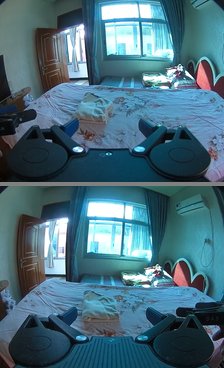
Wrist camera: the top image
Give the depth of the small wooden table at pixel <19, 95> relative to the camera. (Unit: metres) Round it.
1.28 m from the camera.
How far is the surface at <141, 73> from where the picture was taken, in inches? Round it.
Somewhere near 86 in.
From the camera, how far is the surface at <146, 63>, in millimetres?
It's roughly 2089 mm from the lens.
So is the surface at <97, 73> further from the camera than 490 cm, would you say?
No
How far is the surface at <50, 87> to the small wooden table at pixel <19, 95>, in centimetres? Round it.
I get 97 cm.
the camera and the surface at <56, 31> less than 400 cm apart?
Yes
